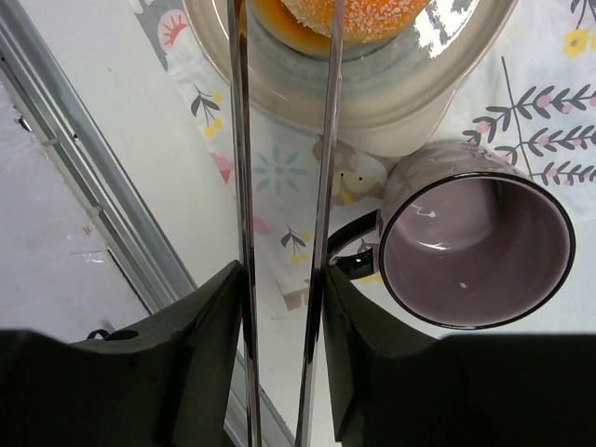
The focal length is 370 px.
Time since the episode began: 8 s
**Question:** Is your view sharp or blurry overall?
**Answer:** Mostly sharp

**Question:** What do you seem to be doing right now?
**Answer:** Picking up or placing round orange food

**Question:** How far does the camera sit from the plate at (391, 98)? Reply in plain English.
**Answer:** Looks like 8.8 inches.

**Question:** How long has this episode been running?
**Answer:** 8 s

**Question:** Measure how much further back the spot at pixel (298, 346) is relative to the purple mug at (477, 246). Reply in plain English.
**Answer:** Depth difference is 3.5 inches.

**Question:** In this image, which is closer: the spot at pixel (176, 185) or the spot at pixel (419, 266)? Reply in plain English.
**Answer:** It's the spot at pixel (419, 266).

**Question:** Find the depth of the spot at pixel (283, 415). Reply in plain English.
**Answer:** Depth: 15.2 inches.

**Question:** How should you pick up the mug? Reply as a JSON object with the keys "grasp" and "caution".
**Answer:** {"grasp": "close the gripper on the handle or the rim", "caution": "grip gently and keep it level so it doesn't slip or knock anything"}

